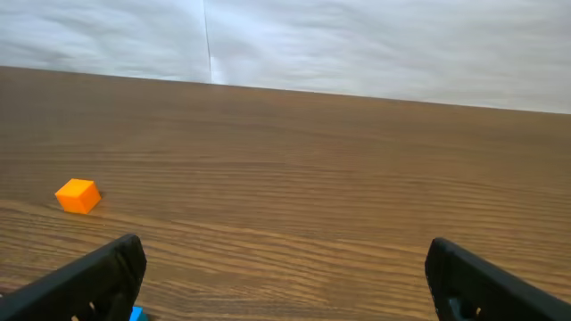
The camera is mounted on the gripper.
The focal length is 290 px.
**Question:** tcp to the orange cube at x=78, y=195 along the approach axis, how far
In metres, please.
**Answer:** roughly 0.176 m

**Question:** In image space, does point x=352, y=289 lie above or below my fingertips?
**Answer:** below

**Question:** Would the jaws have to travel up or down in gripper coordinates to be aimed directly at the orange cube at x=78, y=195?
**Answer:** down

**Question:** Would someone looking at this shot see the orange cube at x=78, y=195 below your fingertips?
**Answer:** no

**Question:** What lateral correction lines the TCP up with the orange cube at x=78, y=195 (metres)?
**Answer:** left 0.221 m

